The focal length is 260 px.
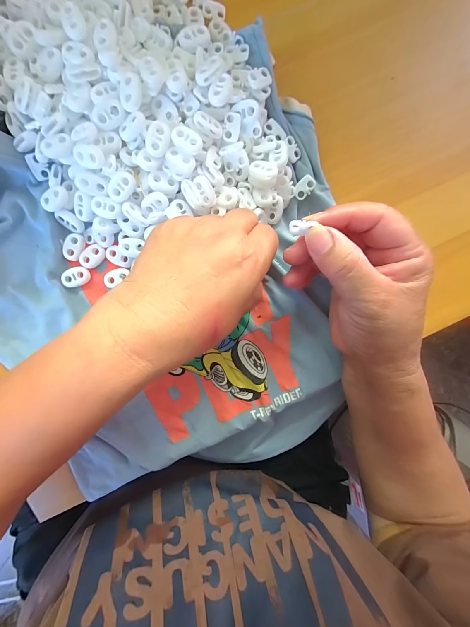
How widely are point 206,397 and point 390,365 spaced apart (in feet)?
0.48

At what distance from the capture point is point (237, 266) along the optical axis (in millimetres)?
146

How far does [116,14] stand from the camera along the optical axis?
18.2cm

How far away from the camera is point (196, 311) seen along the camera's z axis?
13.9cm

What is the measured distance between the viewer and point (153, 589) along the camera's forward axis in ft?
0.57

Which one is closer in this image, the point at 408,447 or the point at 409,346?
the point at 409,346

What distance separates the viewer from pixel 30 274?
213 mm

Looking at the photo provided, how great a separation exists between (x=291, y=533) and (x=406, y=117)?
364mm

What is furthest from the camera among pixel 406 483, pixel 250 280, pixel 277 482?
pixel 277 482

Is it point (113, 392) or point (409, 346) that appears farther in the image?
point (409, 346)

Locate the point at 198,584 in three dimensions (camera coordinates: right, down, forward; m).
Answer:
(-0.026, 0.191, 0.182)

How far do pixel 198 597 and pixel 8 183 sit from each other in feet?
1.08

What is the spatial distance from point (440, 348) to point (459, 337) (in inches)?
2.32

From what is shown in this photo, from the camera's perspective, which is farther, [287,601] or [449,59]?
[449,59]

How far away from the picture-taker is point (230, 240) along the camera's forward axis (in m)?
0.15

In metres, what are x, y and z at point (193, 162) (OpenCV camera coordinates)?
(-0.030, -0.109, 0.186)

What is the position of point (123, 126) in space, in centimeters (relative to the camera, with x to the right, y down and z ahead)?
(-7.8, -13.1, 18.0)

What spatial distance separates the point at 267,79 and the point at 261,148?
0.149ft

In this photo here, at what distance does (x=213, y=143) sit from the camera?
0.637ft

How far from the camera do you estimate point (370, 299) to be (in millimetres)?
147

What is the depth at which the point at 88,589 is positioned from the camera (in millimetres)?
168

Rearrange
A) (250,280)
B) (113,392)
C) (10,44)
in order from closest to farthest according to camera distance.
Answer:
(113,392) → (250,280) → (10,44)

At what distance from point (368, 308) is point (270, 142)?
5.71 inches
